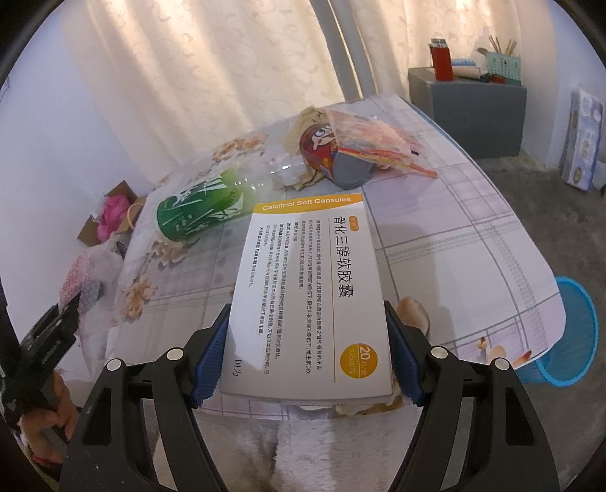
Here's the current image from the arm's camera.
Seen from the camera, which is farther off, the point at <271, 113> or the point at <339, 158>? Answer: the point at <271, 113>
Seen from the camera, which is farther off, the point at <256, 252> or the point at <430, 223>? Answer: the point at <430, 223>
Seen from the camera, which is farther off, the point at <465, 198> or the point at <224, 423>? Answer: the point at <465, 198>
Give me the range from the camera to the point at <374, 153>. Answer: ~0.223 m
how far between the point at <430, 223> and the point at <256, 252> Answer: ~0.180 m
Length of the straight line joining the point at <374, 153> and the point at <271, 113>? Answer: ~0.989 m
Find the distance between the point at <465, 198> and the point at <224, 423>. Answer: ~0.341 m
